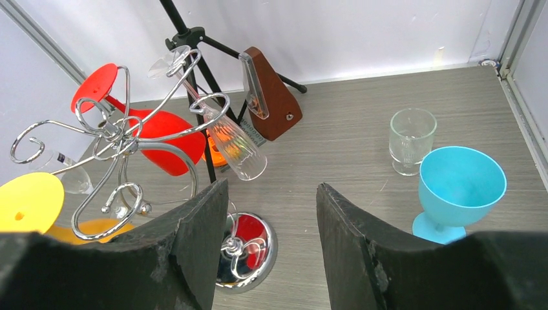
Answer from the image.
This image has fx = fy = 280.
In this photo, of the rack at 122,129 and pixel 433,216, the one closer to the camera is the rack at 122,129.
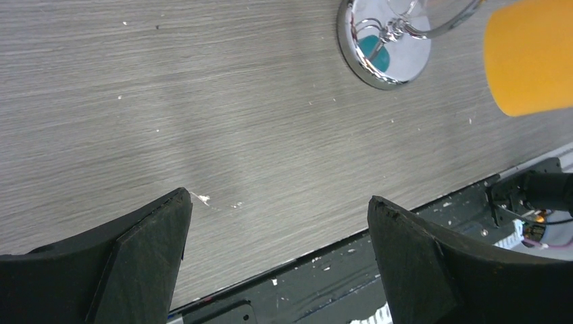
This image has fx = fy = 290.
In this photo, of pixel 155,181 and the table at 278,203, the one closer to the camera is pixel 155,181.
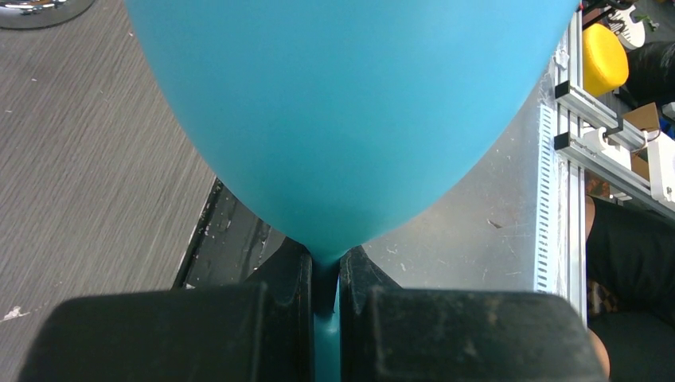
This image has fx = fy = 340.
In this photo, of pixel 567,357 and pixel 85,213, the one closer to the camera is pixel 567,357.
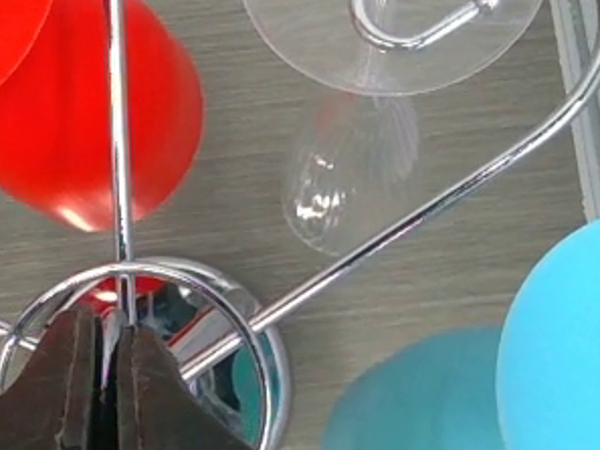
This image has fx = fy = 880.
In this photo, of pixel 186,245 and pixel 556,311, the one closer to the camera is pixel 556,311.
